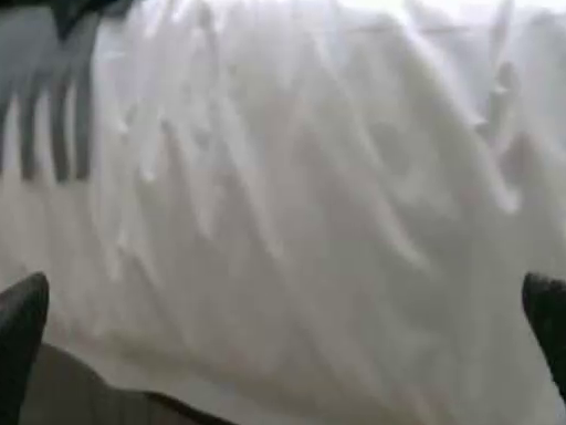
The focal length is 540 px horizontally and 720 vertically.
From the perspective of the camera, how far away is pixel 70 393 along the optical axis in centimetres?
86.0

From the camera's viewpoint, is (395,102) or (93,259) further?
(93,259)

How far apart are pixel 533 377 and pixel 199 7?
341mm

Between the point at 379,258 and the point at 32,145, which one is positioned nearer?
the point at 379,258

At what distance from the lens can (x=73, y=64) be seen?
531 mm

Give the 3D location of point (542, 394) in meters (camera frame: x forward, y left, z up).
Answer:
(0.348, -0.163, -0.087)

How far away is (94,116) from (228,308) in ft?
0.65

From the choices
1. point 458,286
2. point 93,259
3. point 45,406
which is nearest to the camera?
point 458,286

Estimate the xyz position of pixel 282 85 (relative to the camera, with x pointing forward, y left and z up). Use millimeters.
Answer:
(433, 1, 73)

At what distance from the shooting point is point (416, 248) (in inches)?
15.08

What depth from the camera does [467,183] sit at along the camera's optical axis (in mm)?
367

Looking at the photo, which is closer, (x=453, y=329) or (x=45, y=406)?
(x=453, y=329)

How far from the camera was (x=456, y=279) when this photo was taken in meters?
0.37

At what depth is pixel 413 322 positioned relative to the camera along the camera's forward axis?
1.266 feet

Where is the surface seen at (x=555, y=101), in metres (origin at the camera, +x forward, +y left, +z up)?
(0.346, -0.164, 0.049)

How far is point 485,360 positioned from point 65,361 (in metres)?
0.70

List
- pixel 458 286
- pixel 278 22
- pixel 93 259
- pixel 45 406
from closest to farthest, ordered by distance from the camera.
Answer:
pixel 458 286, pixel 278 22, pixel 93 259, pixel 45 406

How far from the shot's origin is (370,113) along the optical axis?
1.309 ft

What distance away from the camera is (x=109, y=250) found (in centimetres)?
51.7

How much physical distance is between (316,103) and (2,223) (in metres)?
0.41

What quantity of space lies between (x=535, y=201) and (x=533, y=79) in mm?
57

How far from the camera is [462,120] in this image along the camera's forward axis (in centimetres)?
37.0

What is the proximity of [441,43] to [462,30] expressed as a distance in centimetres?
1.4
